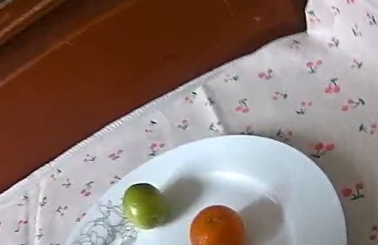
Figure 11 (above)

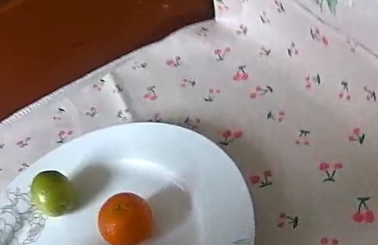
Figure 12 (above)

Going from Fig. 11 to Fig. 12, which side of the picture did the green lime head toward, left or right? Left.
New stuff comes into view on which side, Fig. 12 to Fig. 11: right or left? Left.
